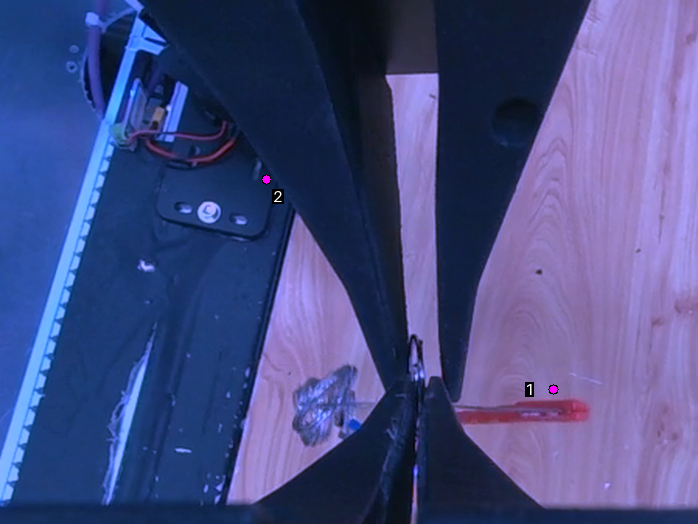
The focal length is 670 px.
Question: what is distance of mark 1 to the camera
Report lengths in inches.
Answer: 16.8 in

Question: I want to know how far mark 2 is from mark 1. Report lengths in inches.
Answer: 9.2 in

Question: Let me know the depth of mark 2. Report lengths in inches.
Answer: 17.8 in

